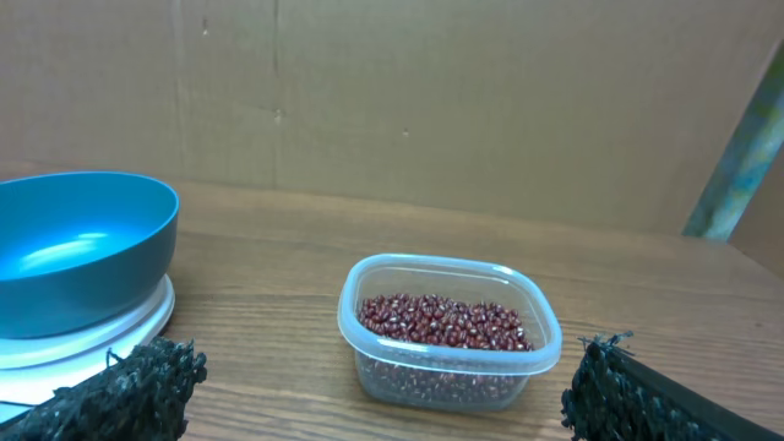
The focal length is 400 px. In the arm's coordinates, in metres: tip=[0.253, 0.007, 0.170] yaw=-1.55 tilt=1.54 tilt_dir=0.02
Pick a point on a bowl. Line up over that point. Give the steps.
Bowl: pixel (74, 250)
Where the gripper would land: below the picture
Error right in the picture ≈ -0.269 m
Error up in the picture ≈ 0.229 m
Picture right, in the arm's axes = (cos(yaw), sin(yaw)) = (cos(-1.55), sin(-1.55)) = (0.021, -1.000)
Picture up, in the arm's axes = (-sin(yaw), cos(yaw)) = (1.000, 0.021)
Move = error right × picture right + error up × picture up = -0.269 × (0.021, -1.000) + 0.229 × (1.000, 0.021) = (0.223, 0.274) m
Goal = tip + move = (0.253, 0.007) + (0.223, 0.274) = (0.476, 0.281) m
Length of the move = √(0.223² + 0.274²) = 0.353 m
Already lined up (within 0.02 m)? 0.353 ≥ 0.02, so no
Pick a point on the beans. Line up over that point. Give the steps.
Beans: pixel (441, 321)
Where the gripper would land: below the picture
Error right in the picture ≈ 0.054 m
Error up in the picture ≈ 0.171 m
Picture right, in the arm's axes = (cos(yaw), sin(yaw)) = (cos(-1.55), sin(-1.55)) = (0.021, -1.000)
Picture up, in the arm's axes = (-sin(yaw), cos(yaw)) = (1.000, 0.021)
Move = error right × picture right + error up × picture up = 0.054 × (0.021, -1.000) + 0.171 × (1.000, 0.021) = (0.172, -0.050) m
Goal = tip + move = (0.253, 0.007) + (0.172, -0.050) = (0.425, -0.043) m
Length of the move = √(0.172² + (-0.050)²) = 0.179 m
Already lined up (within 0.02 m)? 0.179 ≥ 0.02, so no
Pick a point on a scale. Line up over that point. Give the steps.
Scale: pixel (110, 331)
Where the gripper would land: below the picture
Error right in the picture ≈ -0.187 m
Error up in the picture ≈ 0.147 m
Picture right, in the arm's axes = (cos(yaw), sin(yaw)) = (cos(-1.55), sin(-1.55)) = (0.021, -1.000)
Picture up, in the arm's axes = (-sin(yaw), cos(yaw)) = (1.000, 0.021)
Move = error right × picture right + error up × picture up = -0.187 × (0.021, -1.000) + 0.147 × (1.000, 0.021) = (0.143, 0.190) m
Goal = tip + move = (0.253, 0.007) + (0.143, 0.190) = (0.396, 0.197) m
Length of the move = √(0.143² + 0.190²) = 0.238 m
Already lined up (within 0.02 m)? 0.238 ≥ 0.02, so no
